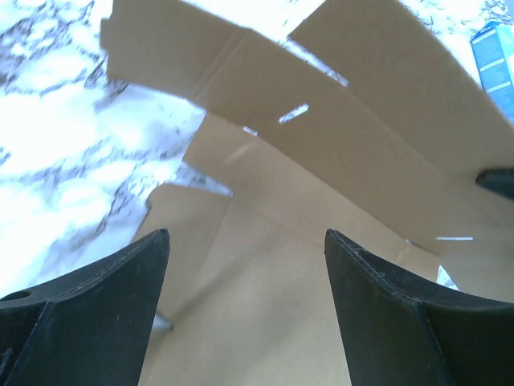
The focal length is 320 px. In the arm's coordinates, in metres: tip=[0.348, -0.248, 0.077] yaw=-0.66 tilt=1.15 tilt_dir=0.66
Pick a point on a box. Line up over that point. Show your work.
Box: pixel (493, 42)
Spot straight below the gripper: (204, 243)
Gap right in the image ≈ 0.360 m
Gap up in the image ≈ 0.258 m
Image right, in the arm's axes = (cos(yaw), sin(yaw)) = (cos(-0.66), sin(-0.66)) = (0.790, -0.613)
Image up, in the arm's axes = (-sin(yaw), cos(yaw)) = (0.613, 0.790)
Move = gap right × image right + gap up × image up = 0.360 × (0.790, -0.613) + 0.258 × (0.613, 0.790) = (0.443, -0.017) m
Goal = tip + move = (0.348, -0.248) + (0.443, -0.017) = (0.791, -0.265) m
Length of the move = √(0.443² + (-0.017)²) = 0.443 m
Already lined up (within 0.02 m)? 0.443 ≥ 0.02, so no
